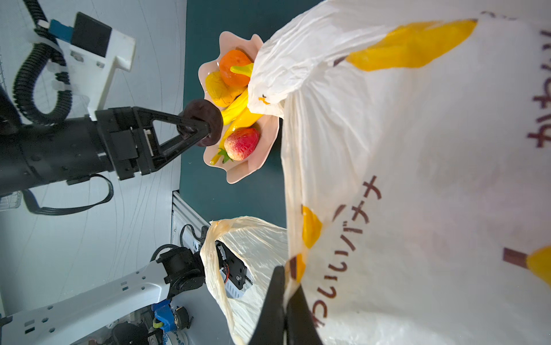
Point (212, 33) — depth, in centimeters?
48.7 centimeters from the camera.
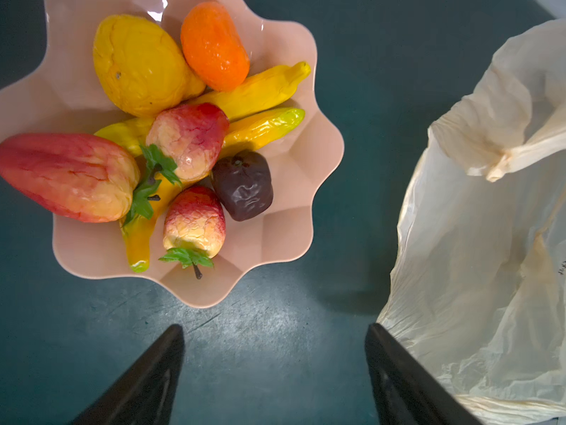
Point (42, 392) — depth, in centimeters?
21.0 centimeters from the camera.
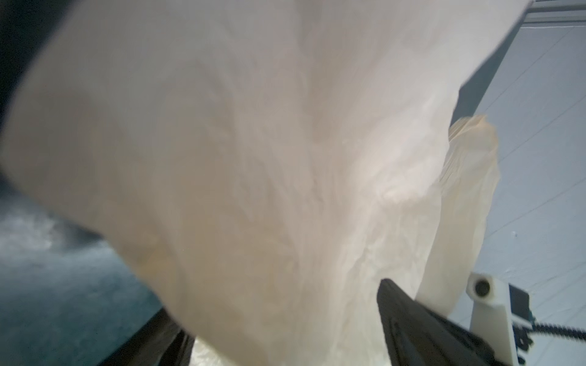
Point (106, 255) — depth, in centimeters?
9.2 centimeters from the camera.
